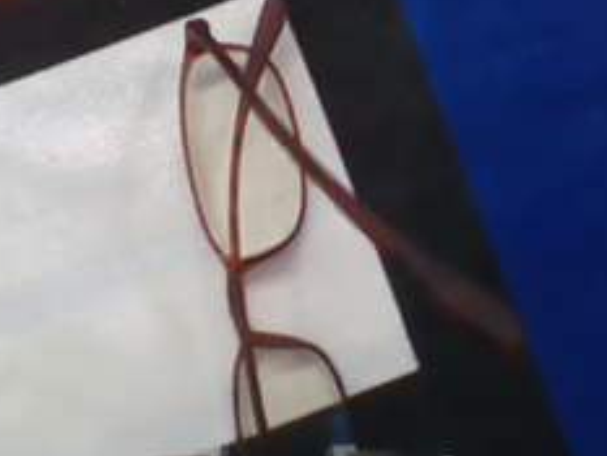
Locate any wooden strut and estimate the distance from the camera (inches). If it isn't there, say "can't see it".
can't see it

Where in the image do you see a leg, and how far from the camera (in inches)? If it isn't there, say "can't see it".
x=358, y=220, 10.8 inches

